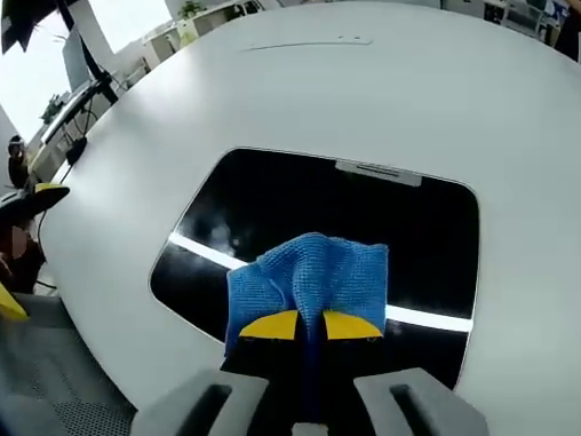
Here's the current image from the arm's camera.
does the spot at pixel <188, 266> sit closer to the lens than the cloth at <309, 272> does
no

How far are the cloth at <309, 272> and the spot at pixel <256, 105> from each other?
The distance from the cloth at <309, 272> to the spot at pixel <256, 105> is 24 centimeters.

From where this photo was taken, how far away is the spot at pixel <369, 342>?
From the lens, the spot at pixel <369, 342> is about 8 centimeters away.

need distance the spot at pixel <369, 342> to the spot at pixel <188, 266>
From the spot at pixel <369, 342> to the spot at pixel <188, 266> it is 14 centimeters.

How far from the camera would you say the spot at pixel <256, 105> is?
The spot at pixel <256, 105> lies at roughly 28 centimeters from the camera.

